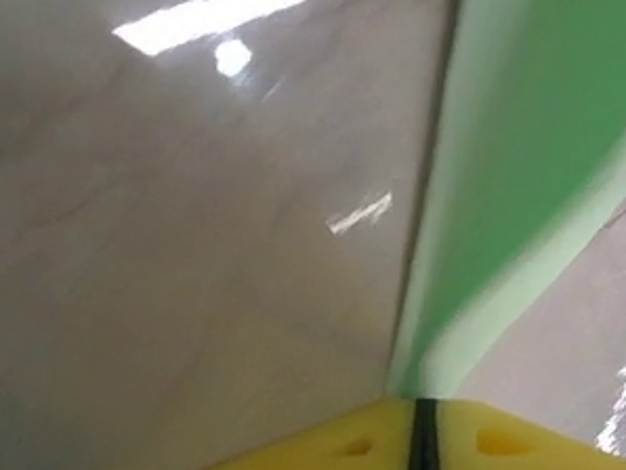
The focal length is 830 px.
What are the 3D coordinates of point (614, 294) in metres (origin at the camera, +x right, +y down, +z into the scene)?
(0.044, 0.009, 0.117)

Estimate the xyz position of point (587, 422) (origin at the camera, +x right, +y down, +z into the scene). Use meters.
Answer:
(0.046, 0.031, 0.137)

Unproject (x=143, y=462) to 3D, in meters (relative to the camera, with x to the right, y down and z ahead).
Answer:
(-0.014, 0.018, 0.072)

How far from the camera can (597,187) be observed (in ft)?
0.308

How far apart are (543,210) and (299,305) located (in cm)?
3.2

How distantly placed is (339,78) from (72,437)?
33 mm

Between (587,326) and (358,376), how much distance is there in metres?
0.046

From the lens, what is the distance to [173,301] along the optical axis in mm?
64

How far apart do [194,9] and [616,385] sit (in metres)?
0.111

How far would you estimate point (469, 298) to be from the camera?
9.0 centimetres

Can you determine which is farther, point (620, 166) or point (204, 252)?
point (620, 166)

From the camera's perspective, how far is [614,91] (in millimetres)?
84

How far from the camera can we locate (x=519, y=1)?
0.068m

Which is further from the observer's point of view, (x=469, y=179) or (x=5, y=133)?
(x=469, y=179)

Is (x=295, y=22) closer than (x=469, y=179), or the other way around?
(x=295, y=22)

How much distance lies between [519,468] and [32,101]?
0.050 meters

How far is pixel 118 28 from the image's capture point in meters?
0.049

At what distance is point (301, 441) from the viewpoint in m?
0.081

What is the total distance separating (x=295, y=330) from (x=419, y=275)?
0.015m

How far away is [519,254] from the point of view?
0.091 meters

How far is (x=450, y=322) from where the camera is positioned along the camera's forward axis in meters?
0.090
